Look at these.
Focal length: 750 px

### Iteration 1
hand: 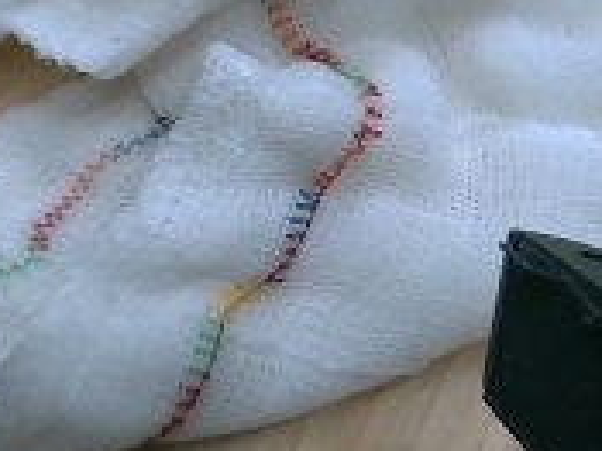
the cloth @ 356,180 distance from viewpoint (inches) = 4.3

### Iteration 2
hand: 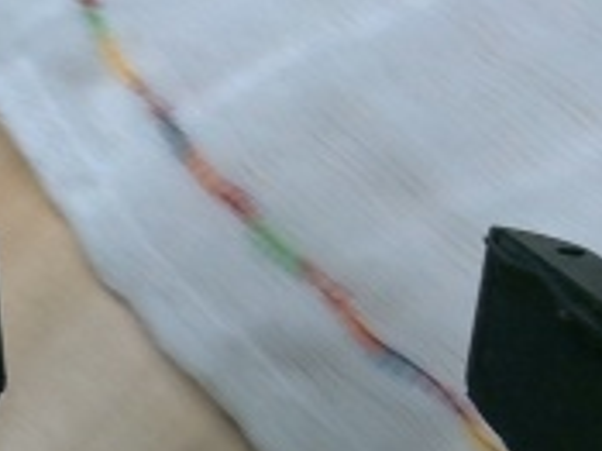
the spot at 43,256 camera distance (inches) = 5.8
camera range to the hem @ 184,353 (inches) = 5.4
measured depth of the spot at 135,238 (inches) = 5.9
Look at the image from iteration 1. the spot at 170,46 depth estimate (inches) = 5.0
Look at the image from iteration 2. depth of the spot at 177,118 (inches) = 6.4
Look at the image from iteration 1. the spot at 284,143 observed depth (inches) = 4.1
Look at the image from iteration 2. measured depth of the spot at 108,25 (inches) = 6.9
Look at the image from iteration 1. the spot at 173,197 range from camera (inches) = 4.0
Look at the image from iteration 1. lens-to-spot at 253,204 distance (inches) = 4.1
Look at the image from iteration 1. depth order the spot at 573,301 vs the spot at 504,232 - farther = spot at 504,232
